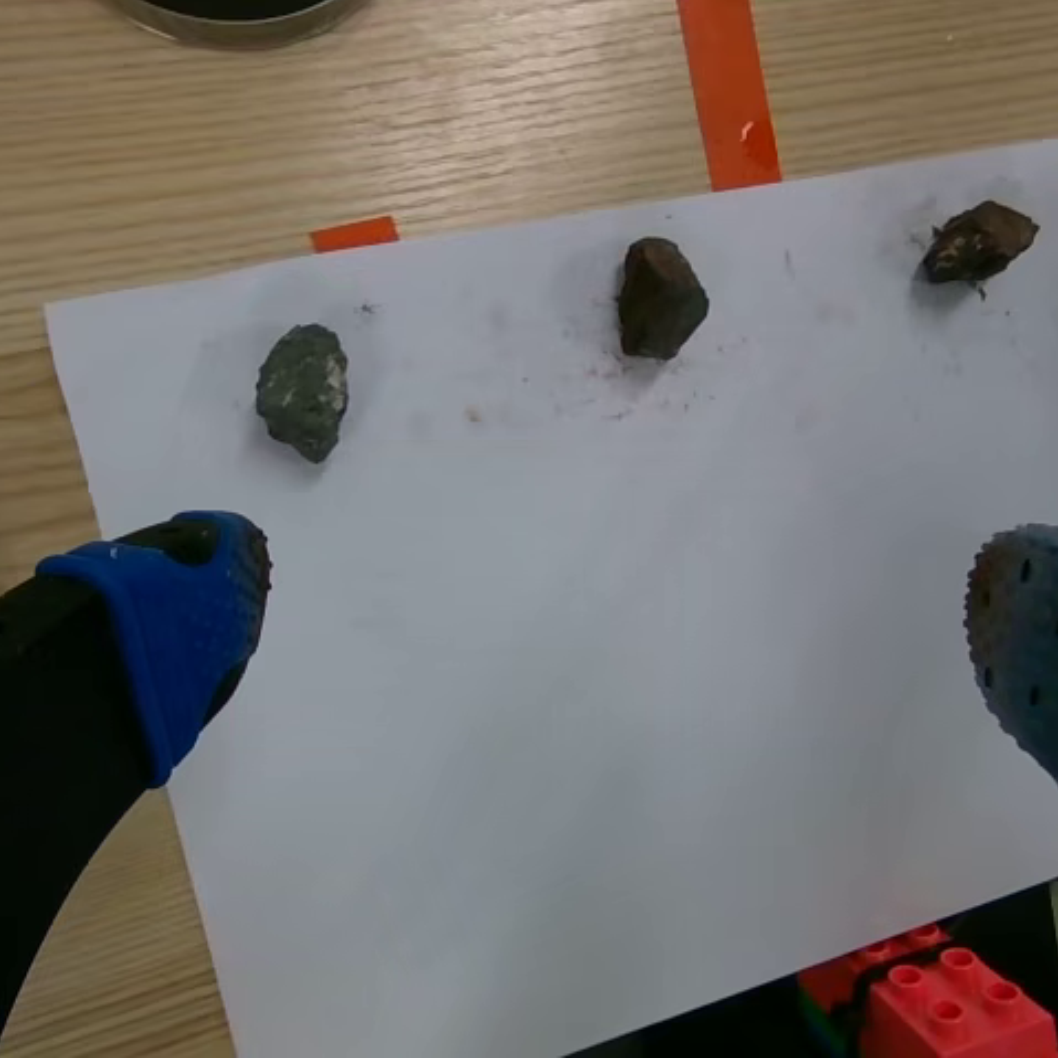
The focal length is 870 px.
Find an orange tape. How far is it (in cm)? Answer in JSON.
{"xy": [721, 40], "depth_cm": 22.0}
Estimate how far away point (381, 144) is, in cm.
20.3
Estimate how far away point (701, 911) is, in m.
0.232
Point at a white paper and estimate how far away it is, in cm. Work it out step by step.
Location: (608, 732)
Edge pixels: (594, 214), (717, 997)
Apparent size = sqrt((717 - 594)**2 + (997 - 214)**2) = 793 px
Actual size ~ 20.9 cm
Distance = focal length * actual size / apparent size = 870 * 20.9 / 793 = 22.9 cm
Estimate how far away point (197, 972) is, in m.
0.204
